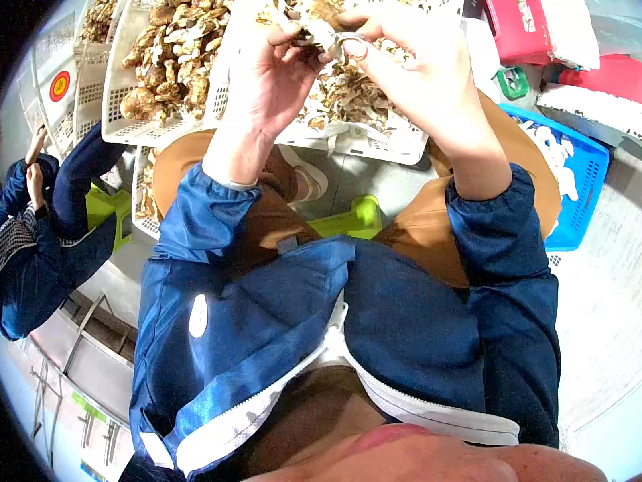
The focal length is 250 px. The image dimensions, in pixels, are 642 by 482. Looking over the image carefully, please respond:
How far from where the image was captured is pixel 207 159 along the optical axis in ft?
0.750

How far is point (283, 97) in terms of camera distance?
8.29 inches

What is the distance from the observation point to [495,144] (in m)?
0.153

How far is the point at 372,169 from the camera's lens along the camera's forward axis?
0.748m

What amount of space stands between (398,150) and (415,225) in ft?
0.449

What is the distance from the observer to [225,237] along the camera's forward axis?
0.271 meters

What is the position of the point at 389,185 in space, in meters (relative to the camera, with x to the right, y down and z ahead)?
(0.225, -0.184, 0.783)

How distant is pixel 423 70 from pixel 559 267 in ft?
3.363

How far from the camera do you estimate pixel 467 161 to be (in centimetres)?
16.1

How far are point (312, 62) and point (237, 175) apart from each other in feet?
0.463

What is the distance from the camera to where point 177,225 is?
253 mm

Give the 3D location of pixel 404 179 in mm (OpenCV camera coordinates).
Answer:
(275, -207, 772)

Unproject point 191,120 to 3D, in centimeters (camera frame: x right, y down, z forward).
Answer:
(-34.6, -30.5, 51.8)

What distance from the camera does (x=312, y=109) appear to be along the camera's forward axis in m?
0.397

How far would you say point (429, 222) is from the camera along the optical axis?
0.355 m

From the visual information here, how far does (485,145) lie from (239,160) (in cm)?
22.0
